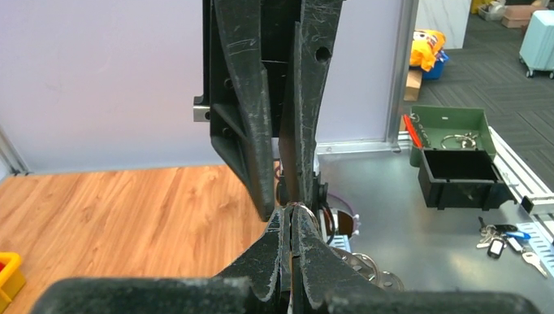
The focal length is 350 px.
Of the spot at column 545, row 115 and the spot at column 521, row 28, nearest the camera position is the spot at column 545, row 115.
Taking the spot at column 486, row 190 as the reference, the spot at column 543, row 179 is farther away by 129.2 cm.
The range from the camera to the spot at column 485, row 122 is 86.7 cm.
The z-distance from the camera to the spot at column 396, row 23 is 76.7 cm.
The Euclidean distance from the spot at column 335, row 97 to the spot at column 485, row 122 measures 38.8 cm.
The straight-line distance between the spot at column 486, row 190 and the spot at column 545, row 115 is 250.0 cm.
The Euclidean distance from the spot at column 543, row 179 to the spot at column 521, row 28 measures 314.2 cm.
